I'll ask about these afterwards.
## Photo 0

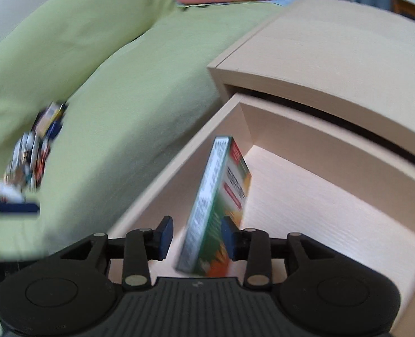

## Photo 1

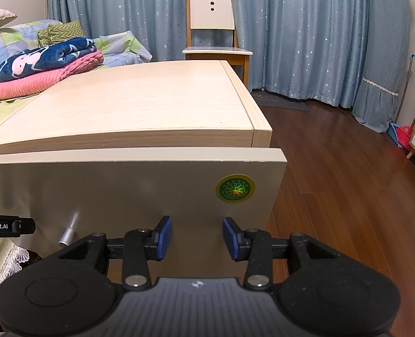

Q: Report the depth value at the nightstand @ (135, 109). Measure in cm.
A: 19.9 cm
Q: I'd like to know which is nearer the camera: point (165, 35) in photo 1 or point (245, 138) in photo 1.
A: point (245, 138) in photo 1
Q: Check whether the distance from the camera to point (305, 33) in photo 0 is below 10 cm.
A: no
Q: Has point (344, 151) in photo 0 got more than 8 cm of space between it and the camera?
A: yes
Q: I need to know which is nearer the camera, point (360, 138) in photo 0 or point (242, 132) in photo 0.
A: point (360, 138) in photo 0
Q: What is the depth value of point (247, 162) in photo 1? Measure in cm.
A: 11.8 cm
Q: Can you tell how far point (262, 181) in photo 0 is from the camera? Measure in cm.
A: 27.2 cm
